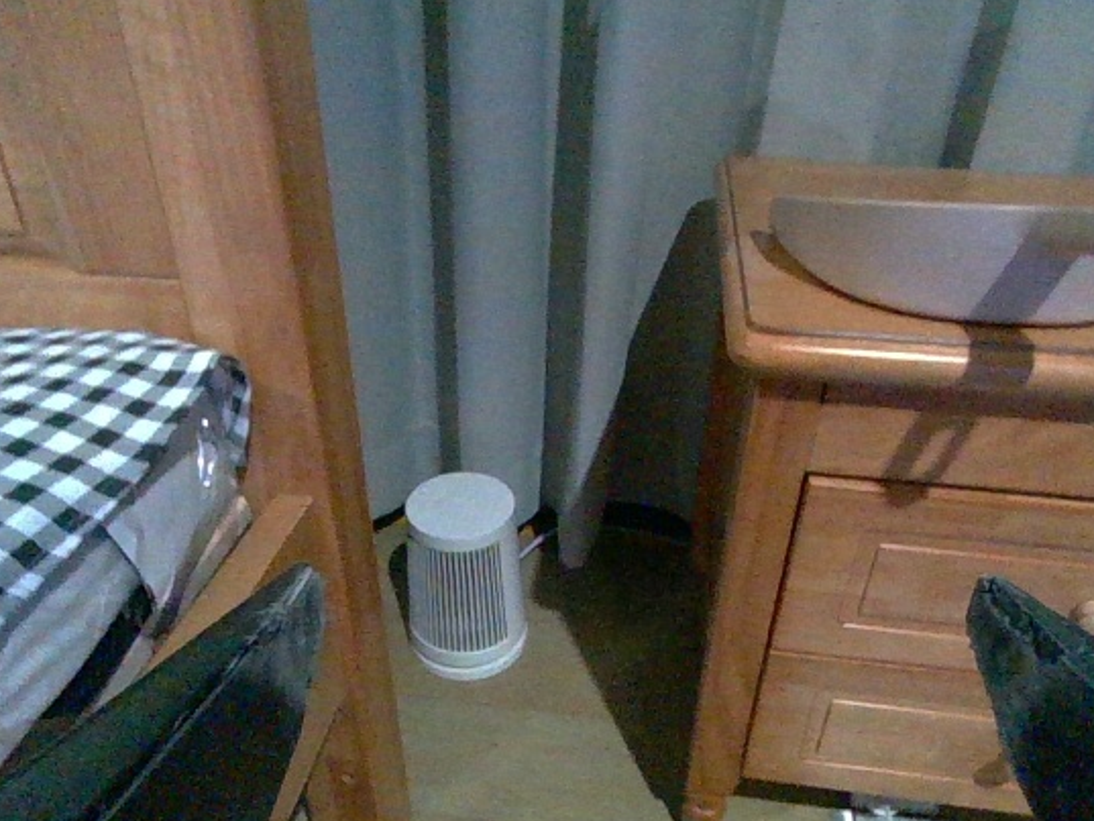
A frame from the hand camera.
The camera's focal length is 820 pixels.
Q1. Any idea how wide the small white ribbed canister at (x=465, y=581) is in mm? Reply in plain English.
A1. 111 millimetres or so.

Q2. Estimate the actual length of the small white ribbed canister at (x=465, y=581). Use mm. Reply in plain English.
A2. 215 millimetres or so.

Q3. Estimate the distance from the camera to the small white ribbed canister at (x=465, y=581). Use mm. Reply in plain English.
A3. The small white ribbed canister at (x=465, y=581) sits about 785 millimetres away.

